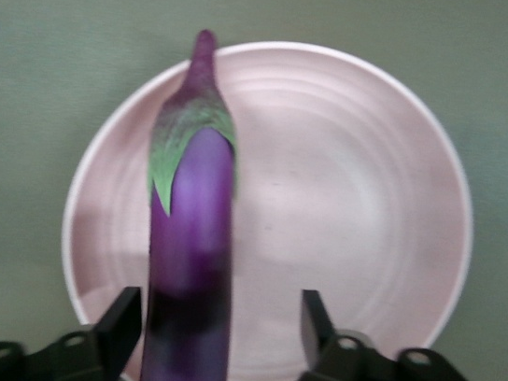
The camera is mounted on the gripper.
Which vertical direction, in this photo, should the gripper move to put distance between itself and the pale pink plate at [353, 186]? down
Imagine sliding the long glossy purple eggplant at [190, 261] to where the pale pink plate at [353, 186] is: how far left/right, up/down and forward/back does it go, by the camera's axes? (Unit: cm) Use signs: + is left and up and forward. (-7.7, 2.6, 5.7)
